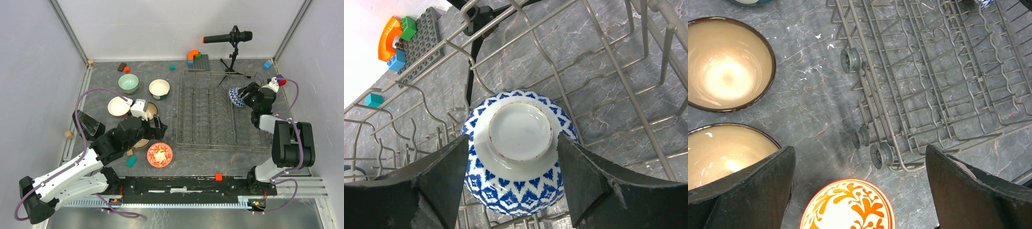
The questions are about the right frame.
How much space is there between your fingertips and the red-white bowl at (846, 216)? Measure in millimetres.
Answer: 186 mm
